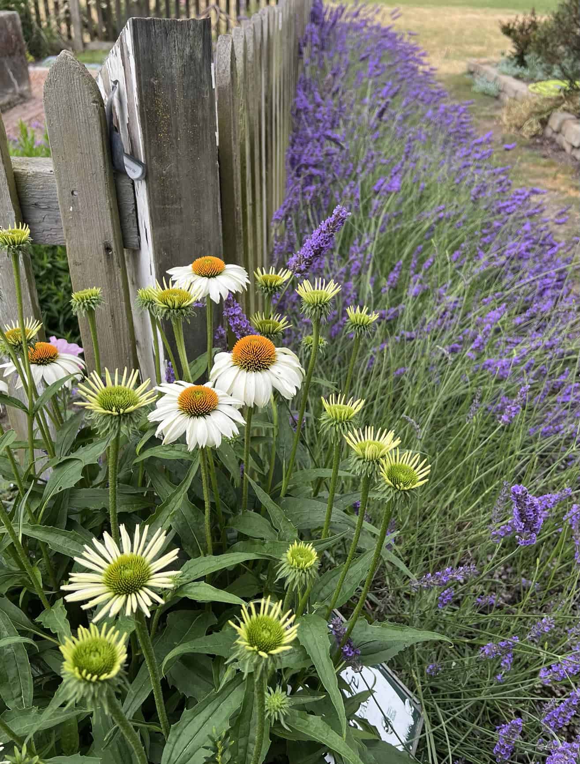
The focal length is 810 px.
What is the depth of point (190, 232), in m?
1.057
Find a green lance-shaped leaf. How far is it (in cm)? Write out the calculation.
Pixel: (322, 661)
Endpoints: (307, 616), (345, 734)
Span in pixels = sqrt((345 - 307)^2 + (734 - 616)^2) = 124 px
True span ≈ 11.0 cm
Depth = focal length * true span / span in pixels = 810 * 11.0 / 124 = 71.9 cm
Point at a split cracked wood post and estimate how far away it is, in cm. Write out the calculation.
Pixel: (169, 150)
Endpoints: (159, 18), (190, 360)
Span in pixels = sqrt((190 - 159)^2 + (360 - 18)^2) = 343 px
True span ≈ 42.4 cm
Depth = focal length * true span / span in pixels = 810 * 42.4 / 343 = 100.1 cm
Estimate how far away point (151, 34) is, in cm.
91.9
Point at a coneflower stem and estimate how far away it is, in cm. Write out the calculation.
Pixel: (24, 352)
Endpoints: (15, 248), (34, 462)
Span in pixels = sqrt((34 - 15)^2 + (462 - 248)^2) = 215 px
True span ≈ 21.9 cm
Depth = focal length * true span / span in pixels = 810 * 21.9 / 215 = 82.5 cm
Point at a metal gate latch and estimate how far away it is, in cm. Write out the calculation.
Pixel: (117, 144)
Endpoints: (111, 81), (132, 180)
Span in pixels = sqrt((132 - 111)^2 + (180 - 81)^2) = 101 px
True span ≈ 12.4 cm
Depth = focal length * true span / span in pixels = 810 * 12.4 / 101 = 99.4 cm
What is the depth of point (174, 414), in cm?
75.7
